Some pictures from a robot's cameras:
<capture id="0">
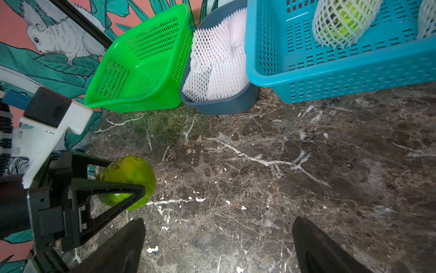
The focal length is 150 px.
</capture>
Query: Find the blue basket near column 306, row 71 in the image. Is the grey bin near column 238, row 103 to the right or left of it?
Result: left
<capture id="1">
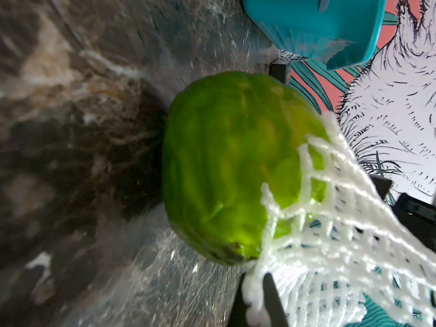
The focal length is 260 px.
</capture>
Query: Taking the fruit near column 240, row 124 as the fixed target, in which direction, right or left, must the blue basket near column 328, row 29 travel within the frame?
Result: left
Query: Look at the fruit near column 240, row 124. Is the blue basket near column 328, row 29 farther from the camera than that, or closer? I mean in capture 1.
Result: farther
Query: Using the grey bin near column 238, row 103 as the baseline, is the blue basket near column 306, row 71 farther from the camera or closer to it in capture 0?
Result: closer
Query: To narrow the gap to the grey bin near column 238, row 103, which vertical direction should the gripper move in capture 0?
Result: up
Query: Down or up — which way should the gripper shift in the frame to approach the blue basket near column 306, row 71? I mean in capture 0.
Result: up
